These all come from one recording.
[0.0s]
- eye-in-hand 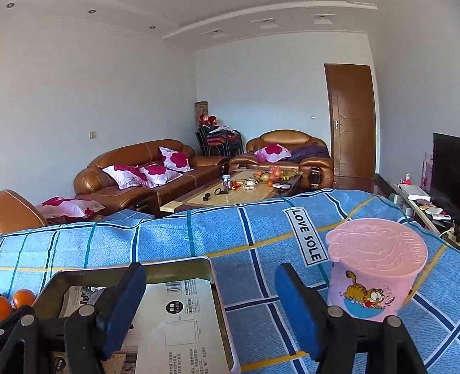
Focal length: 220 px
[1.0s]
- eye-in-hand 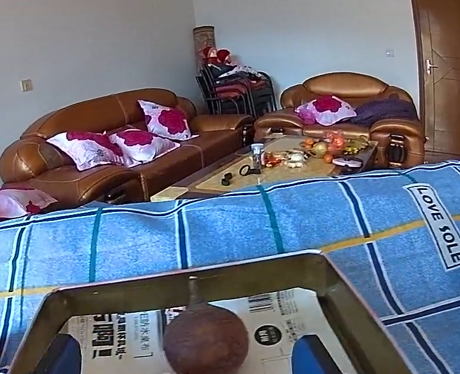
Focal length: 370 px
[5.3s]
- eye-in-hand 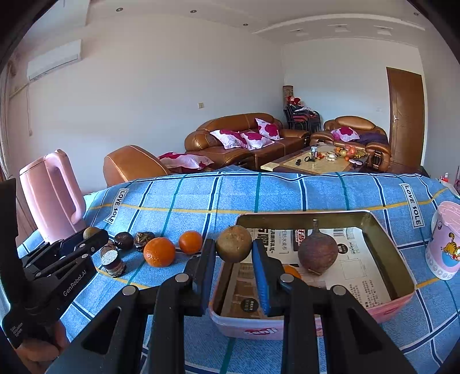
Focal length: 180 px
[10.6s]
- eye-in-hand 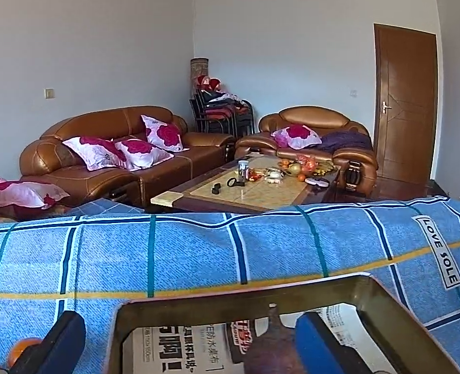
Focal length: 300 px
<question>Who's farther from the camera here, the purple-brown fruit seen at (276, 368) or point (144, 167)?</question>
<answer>point (144, 167)</answer>
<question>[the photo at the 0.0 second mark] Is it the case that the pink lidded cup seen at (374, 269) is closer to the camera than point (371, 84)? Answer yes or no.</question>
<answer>Yes</answer>
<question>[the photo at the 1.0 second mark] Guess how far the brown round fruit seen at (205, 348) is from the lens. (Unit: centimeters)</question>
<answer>18</answer>
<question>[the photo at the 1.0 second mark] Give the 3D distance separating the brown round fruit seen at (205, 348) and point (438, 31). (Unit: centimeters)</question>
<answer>430</answer>
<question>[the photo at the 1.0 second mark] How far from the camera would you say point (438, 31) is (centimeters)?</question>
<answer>328</answer>
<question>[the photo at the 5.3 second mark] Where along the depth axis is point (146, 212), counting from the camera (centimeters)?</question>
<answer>32</answer>
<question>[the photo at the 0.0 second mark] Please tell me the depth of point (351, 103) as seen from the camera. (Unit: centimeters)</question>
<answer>341</answer>
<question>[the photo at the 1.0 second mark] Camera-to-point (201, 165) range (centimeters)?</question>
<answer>271</answer>
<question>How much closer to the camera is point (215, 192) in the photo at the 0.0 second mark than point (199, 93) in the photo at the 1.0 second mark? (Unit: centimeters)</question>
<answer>256</answer>
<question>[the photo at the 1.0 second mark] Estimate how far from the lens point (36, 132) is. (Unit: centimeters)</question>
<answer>230</answer>
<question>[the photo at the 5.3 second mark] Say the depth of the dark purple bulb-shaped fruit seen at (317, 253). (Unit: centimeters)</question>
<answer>17</answer>
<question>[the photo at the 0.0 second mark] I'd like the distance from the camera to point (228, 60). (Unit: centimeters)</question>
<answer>398</answer>
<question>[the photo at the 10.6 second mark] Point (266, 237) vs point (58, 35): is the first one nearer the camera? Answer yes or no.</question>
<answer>Yes</answer>
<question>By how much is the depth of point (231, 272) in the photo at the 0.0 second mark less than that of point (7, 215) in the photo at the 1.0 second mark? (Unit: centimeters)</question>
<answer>95</answer>
